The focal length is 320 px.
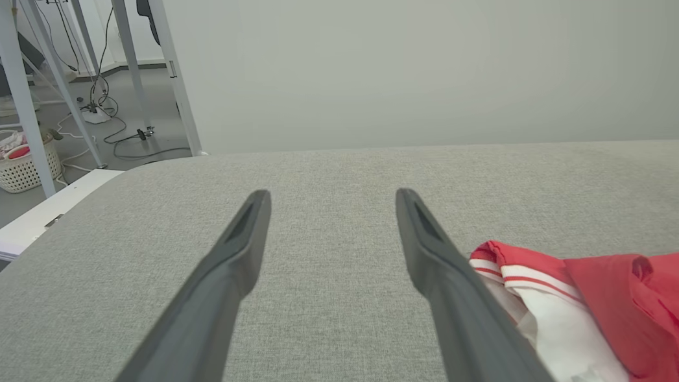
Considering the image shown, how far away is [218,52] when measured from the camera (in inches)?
24.42

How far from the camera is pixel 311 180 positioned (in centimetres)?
38.9

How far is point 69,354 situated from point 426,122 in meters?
0.665

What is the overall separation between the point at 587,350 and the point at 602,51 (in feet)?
2.102

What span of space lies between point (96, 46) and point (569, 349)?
328.8cm

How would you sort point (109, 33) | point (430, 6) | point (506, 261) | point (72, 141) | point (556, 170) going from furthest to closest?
point (109, 33) > point (72, 141) > point (430, 6) > point (556, 170) > point (506, 261)

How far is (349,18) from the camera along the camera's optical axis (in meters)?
0.578

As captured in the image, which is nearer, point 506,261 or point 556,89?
point 506,261

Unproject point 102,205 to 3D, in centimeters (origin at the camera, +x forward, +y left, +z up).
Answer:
(38.0, 30.1, -1.9)

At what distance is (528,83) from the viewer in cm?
63.6

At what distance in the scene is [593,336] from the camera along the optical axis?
0.668ft

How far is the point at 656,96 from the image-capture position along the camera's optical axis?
642mm

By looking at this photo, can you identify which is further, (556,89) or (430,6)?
(556,89)

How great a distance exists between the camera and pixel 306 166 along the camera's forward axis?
1.402 feet

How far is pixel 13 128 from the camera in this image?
168.6 cm

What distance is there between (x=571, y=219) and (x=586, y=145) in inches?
9.54

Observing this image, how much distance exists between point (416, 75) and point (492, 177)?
331mm

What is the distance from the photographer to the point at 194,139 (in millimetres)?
735

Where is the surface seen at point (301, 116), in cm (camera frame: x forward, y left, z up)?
(69.2, 8.3, 16.7)

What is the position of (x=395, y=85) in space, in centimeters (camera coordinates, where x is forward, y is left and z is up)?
(64.6, -11.4, 21.6)

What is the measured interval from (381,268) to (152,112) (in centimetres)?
198.0

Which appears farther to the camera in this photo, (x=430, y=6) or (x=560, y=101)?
(x=560, y=101)

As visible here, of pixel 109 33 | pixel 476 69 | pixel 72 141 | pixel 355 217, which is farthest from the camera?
pixel 109 33
